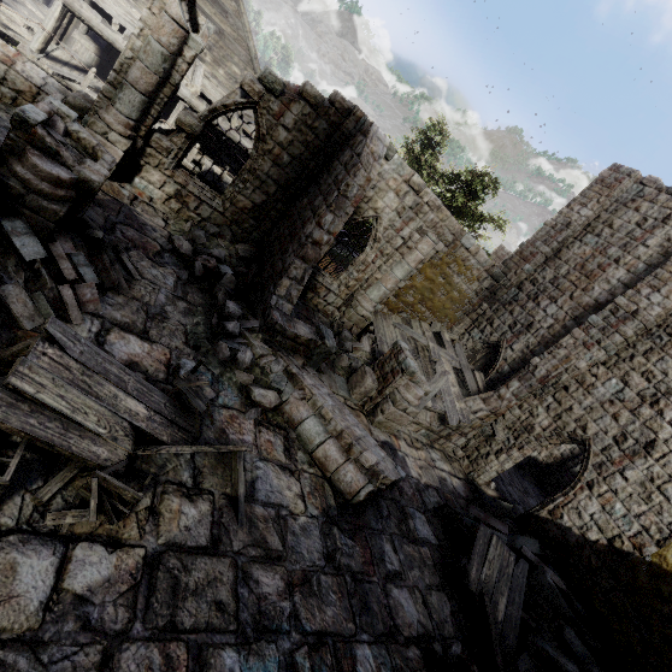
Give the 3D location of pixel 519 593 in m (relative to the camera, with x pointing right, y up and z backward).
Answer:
(4.39, -6.13, -9.49)

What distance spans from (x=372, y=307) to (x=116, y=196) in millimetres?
9487

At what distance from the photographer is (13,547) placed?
4.01 metres

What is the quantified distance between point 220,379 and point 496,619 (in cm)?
811

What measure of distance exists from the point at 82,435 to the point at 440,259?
44.8ft

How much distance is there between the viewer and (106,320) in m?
6.98

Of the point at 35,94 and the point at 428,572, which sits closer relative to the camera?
the point at 428,572

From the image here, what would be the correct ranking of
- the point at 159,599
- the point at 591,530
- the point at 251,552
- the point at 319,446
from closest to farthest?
the point at 159,599, the point at 251,552, the point at 319,446, the point at 591,530

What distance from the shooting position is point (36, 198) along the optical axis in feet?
19.6

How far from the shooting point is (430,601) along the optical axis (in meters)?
8.20

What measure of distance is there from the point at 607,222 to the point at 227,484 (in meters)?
16.6

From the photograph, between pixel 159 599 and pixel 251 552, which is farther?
pixel 251 552

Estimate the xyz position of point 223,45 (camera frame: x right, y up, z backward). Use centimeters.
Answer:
(-491, 1269, -1631)

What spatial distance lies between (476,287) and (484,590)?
11.6m

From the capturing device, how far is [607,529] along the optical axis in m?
11.1

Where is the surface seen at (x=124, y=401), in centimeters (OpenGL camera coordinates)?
(-301, -92, -548)

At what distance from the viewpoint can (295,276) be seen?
10.3 m

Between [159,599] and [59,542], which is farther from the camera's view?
[159,599]

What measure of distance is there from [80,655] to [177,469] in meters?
2.41

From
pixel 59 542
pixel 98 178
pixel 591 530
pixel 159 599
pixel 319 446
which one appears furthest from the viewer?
pixel 591 530

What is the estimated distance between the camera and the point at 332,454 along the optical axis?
8322mm

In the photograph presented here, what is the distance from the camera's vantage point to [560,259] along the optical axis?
52.0 ft

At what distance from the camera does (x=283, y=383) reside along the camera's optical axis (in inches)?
349
